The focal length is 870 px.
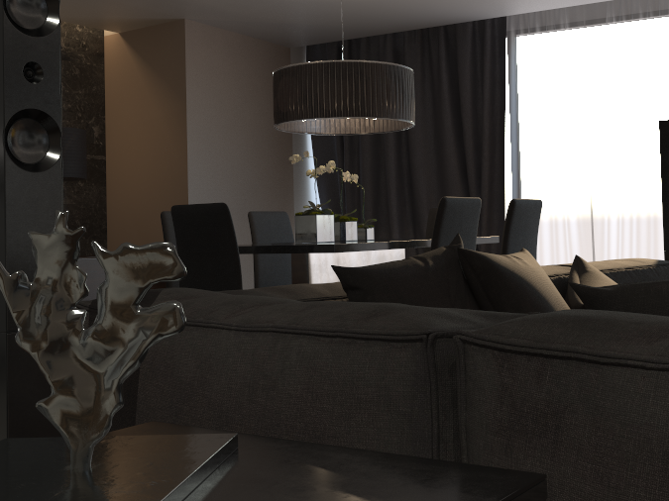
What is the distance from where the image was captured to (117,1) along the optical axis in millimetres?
6337

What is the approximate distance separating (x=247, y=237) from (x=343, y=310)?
604cm

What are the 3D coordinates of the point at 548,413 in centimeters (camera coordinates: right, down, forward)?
(26, 20, 104)

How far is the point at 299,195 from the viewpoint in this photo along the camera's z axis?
805 cm

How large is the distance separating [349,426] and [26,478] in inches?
19.2

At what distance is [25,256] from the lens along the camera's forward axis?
52.8 inches

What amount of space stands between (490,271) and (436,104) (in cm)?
533

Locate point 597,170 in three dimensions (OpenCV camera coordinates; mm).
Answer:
(2120, -641, 6846)

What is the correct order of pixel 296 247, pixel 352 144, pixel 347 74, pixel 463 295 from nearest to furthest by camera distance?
1. pixel 463 295
2. pixel 296 247
3. pixel 347 74
4. pixel 352 144

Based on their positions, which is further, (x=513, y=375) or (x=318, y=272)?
(x=318, y=272)

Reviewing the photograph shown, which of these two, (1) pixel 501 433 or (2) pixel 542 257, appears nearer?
(1) pixel 501 433

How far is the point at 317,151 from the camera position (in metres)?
8.17

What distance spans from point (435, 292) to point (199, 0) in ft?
15.4

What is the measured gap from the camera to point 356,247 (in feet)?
13.6

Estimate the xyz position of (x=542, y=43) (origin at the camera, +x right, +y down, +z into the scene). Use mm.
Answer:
(1742, -1742, 7092)

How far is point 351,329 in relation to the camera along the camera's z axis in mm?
1347

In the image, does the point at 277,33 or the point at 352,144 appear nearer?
the point at 277,33

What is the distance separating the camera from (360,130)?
5.20m

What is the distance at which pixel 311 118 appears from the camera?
4.61 m

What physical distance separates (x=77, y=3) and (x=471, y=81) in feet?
10.2

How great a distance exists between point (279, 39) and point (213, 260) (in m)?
3.93

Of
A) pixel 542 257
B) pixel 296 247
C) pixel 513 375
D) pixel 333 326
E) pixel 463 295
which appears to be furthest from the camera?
pixel 542 257

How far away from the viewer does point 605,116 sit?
6.83m
